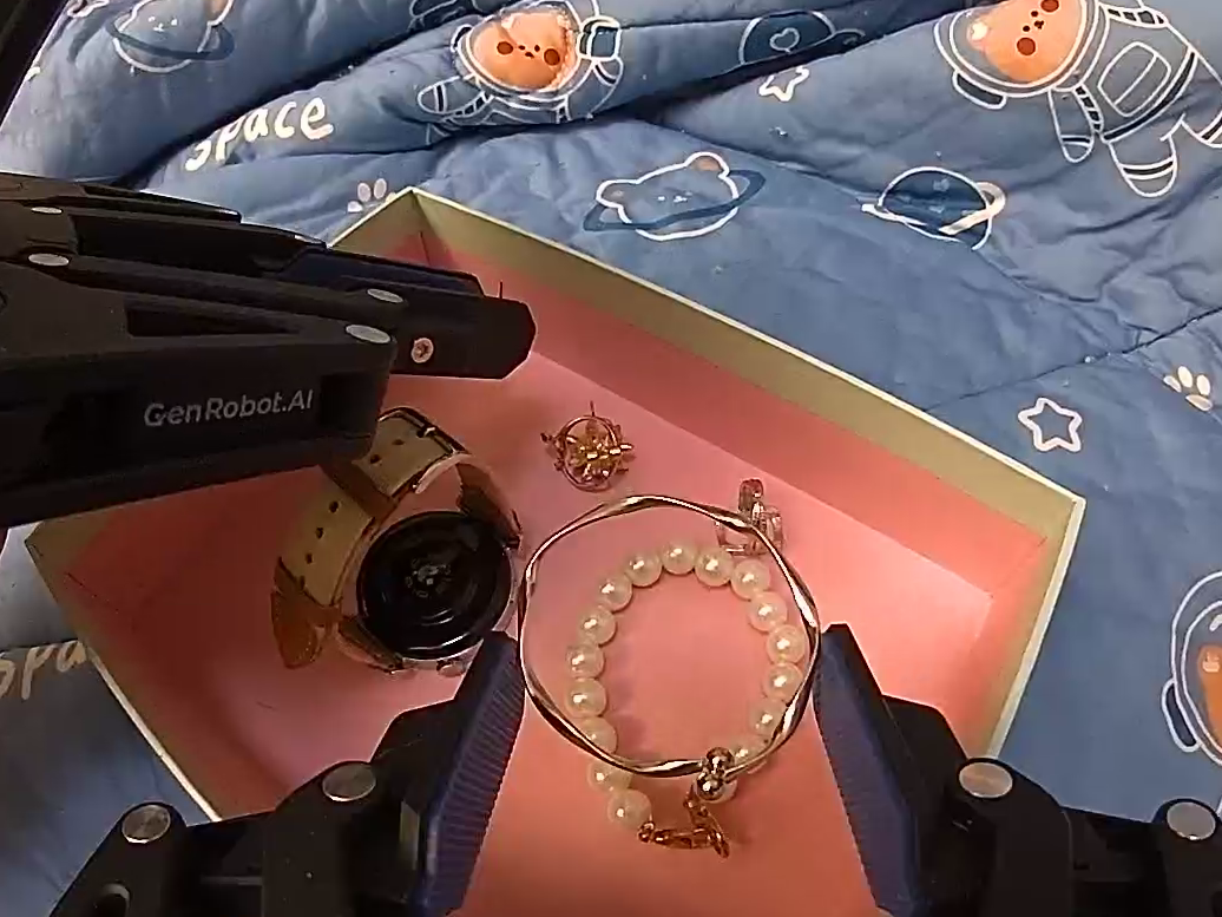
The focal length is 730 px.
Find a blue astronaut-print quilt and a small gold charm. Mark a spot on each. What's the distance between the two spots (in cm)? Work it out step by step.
Blue astronaut-print quilt: pixel (1042, 95), depth: about 20.9 cm
Small gold charm: pixel (590, 452), depth: about 19.3 cm
Gap across the image: about 19.8 cm
Depth gap = 20.9 - 19.3 = 1.6 cm
Total distance = sqrt(gap across the image^2 + depth gap^2) = sqrt(19.8^2 + 1.6^2) = 19.9 cm
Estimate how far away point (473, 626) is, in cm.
16.3
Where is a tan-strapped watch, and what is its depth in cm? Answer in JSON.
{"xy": [361, 495], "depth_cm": 12.5}
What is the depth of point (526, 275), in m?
0.193
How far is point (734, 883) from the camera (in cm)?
13.8
